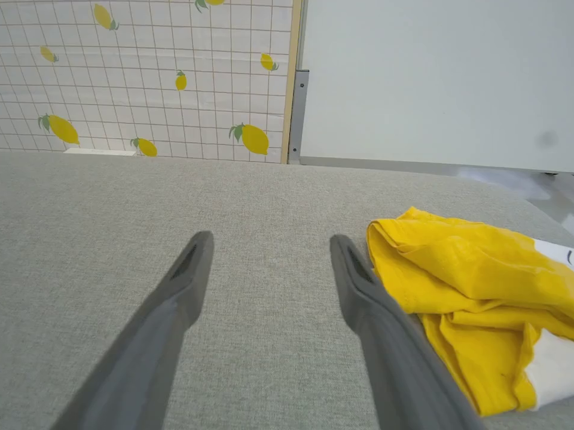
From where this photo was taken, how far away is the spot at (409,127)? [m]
Around 1.063 meters.

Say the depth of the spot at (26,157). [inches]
Around 13.8 inches.

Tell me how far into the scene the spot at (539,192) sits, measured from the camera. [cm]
Around 123.3 centimeters.

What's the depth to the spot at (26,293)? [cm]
Around 18.0 centimeters.

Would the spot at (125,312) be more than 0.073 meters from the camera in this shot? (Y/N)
Y.

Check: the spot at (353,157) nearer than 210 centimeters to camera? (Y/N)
Y.

